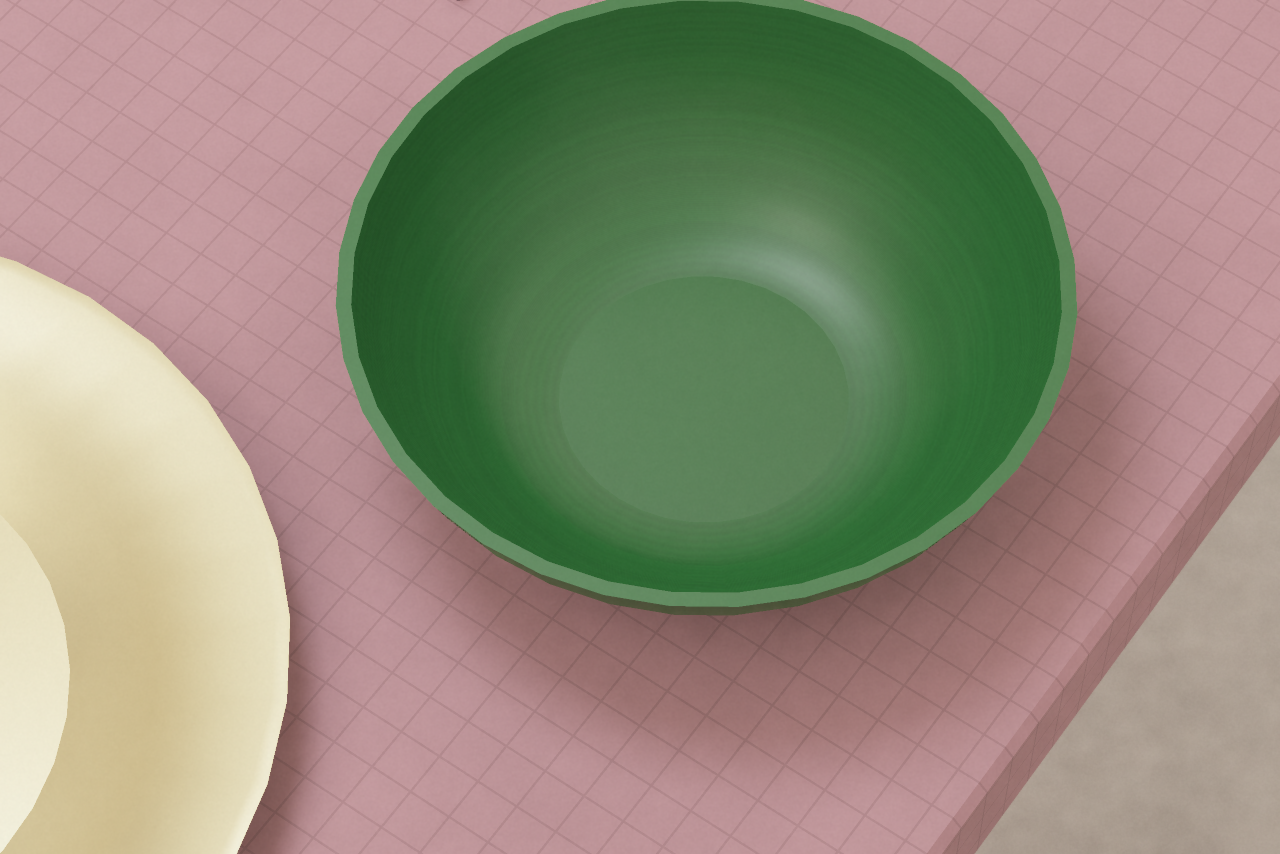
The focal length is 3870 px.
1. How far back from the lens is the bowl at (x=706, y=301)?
79.9 cm
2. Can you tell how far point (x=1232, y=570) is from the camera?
180.5 cm
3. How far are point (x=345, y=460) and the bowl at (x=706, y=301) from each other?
8.2 cm
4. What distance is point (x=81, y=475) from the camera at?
77.0 cm
